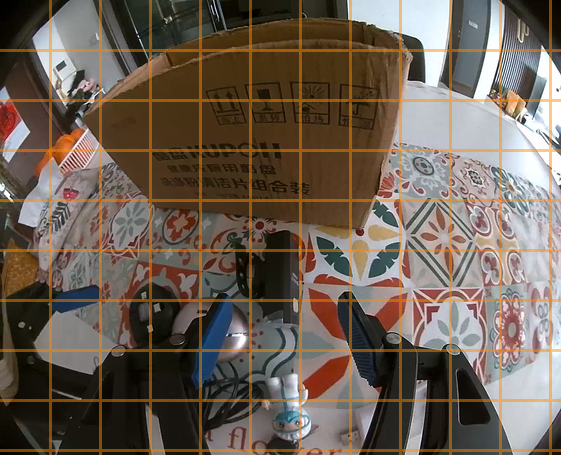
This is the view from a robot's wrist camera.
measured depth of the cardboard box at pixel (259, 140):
11.0 centimetres
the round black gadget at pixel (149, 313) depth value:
14.4 centimetres
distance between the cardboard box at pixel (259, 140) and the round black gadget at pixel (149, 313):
15.3 centimetres
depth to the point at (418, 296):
14.8 centimetres
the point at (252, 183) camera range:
14.9 centimetres
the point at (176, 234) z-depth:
20.7 centimetres
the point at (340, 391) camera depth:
12.6 centimetres
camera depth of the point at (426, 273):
15.6 centimetres
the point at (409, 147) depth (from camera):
22.6 centimetres
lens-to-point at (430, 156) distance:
21.6 centimetres
